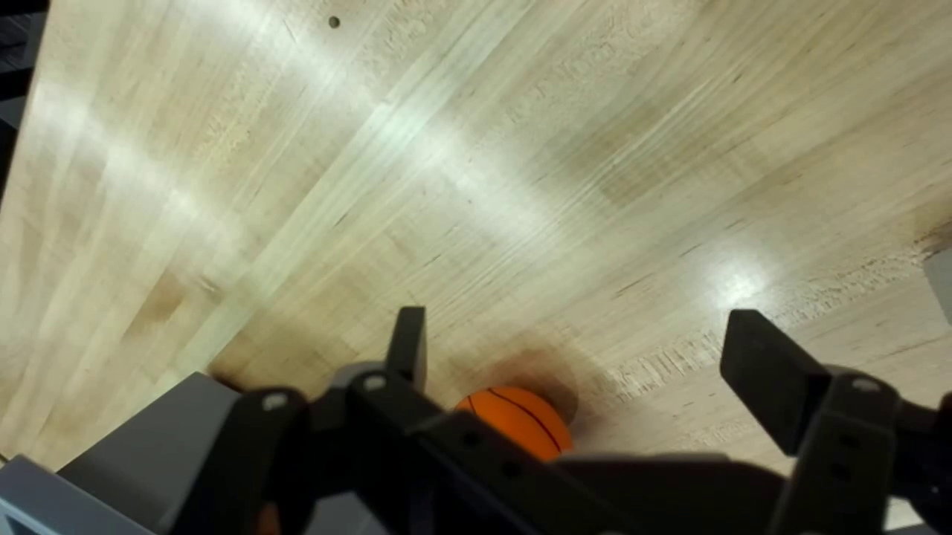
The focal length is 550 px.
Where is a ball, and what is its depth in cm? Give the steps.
Pixel: (518, 417)
Opposite edges: (479, 390), (572, 446)
Apparent span = sqrt((572 - 479)**2 + (446 - 390)**2) = 109 px
Actual span ~ 6.7 cm
Depth = focal length * actual span / apparent span = 550 * 6.7 / 109 = 33.8 cm
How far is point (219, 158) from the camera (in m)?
0.366
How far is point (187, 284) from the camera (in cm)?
44.5
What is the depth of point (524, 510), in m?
0.073
